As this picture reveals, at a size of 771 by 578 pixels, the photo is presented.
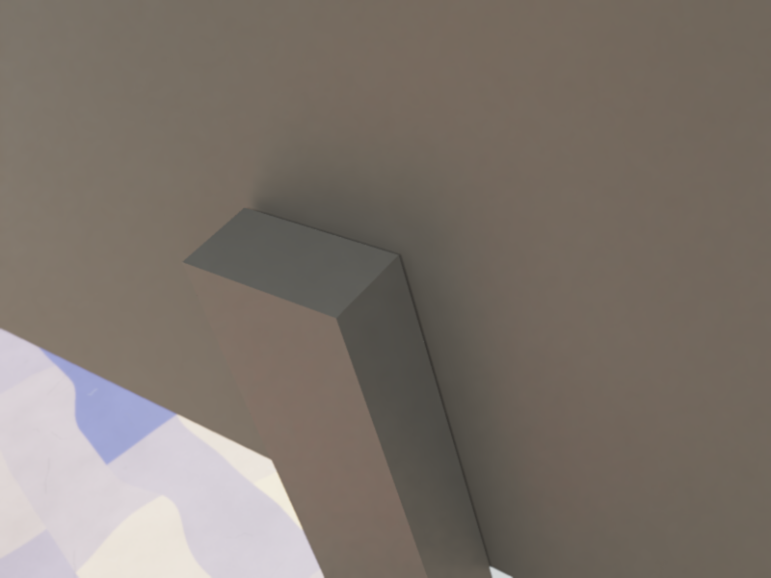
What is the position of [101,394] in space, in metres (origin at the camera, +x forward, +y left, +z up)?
(0.711, 0.177, -0.066)

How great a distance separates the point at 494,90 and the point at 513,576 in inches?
7.43

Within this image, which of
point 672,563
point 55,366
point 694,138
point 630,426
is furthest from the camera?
point 55,366

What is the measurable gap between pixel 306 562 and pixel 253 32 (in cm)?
36.8

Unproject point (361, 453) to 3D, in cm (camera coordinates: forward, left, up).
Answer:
(30.9, 0.6, -4.4)

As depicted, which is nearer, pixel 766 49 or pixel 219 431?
pixel 766 49

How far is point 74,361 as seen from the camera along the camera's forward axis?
0.49 m

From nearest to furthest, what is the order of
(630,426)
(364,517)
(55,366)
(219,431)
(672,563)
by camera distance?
(630,426)
(672,563)
(364,517)
(219,431)
(55,366)

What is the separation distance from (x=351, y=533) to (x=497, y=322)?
106 mm

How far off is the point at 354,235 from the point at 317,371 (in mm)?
36

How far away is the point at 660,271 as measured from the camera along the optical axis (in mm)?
230

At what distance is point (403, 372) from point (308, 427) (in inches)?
1.49

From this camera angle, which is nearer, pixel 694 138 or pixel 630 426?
pixel 694 138

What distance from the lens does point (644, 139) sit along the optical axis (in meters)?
0.21

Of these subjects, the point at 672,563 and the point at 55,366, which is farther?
the point at 55,366

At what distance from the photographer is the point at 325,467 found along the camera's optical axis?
330mm

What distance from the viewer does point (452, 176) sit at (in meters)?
0.25

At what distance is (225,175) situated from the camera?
31.3cm

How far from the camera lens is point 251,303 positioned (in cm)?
29.3

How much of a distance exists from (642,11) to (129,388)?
32.9cm

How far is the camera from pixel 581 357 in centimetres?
26.5

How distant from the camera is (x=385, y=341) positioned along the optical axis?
288mm

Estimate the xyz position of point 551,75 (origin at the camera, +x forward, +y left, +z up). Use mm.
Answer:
(215, -31, 40)
